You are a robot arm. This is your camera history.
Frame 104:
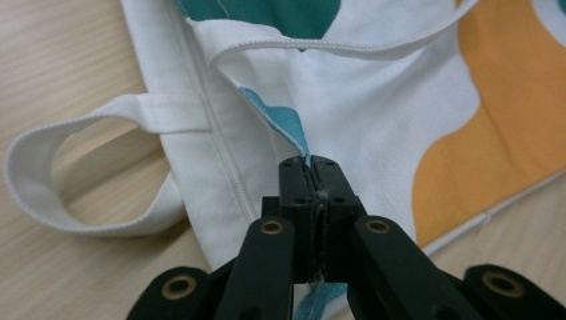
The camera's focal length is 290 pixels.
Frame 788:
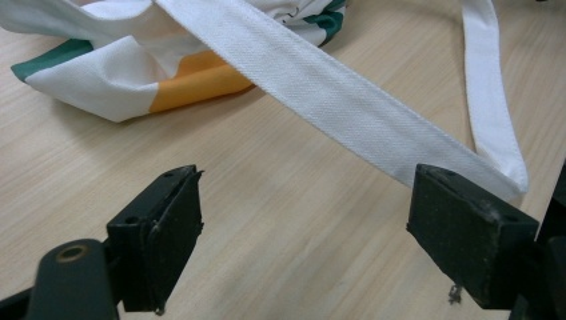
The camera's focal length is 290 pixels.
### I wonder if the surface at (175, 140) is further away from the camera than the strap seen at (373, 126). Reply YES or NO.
YES

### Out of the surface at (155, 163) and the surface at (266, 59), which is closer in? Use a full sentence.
Between the surface at (155, 163) and the surface at (266, 59), the one more in the foreground is the surface at (266, 59).

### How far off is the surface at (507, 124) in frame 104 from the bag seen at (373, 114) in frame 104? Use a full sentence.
Between the bag seen at (373, 114) in frame 104 and the surface at (507, 124) in frame 104, the distance is 11.2 cm.

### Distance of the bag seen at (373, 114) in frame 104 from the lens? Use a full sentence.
From the lens, the bag seen at (373, 114) in frame 104 is about 19.1 cm away.

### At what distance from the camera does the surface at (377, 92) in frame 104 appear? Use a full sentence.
The image puts the surface at (377, 92) in frame 104 at a depth of 19.7 cm.

